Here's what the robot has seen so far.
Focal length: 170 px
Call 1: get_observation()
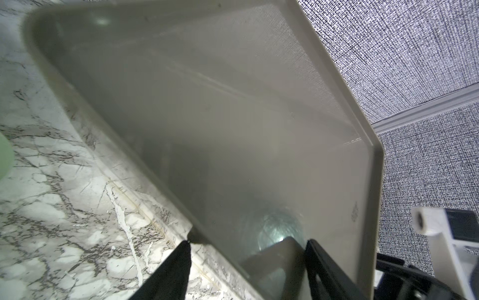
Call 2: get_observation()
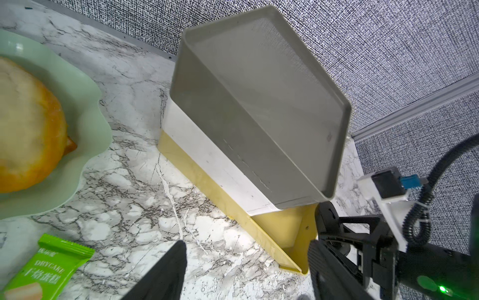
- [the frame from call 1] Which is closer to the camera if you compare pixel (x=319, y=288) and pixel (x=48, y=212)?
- That's pixel (x=319, y=288).
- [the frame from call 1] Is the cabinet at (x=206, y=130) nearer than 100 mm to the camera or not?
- yes
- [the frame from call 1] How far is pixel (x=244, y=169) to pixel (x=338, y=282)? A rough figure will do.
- About 58 mm apart.
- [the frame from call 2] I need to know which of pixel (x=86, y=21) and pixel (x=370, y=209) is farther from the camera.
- That's pixel (x=370, y=209).
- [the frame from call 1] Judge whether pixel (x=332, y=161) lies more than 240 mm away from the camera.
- no
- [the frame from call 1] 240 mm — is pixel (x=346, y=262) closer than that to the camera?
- yes
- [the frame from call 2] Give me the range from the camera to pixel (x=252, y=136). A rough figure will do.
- 154 mm or so.
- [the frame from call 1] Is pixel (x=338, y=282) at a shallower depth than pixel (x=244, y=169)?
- yes
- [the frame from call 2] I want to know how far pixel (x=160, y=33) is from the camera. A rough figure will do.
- I'd say 365 mm.
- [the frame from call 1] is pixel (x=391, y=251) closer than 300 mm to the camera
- no
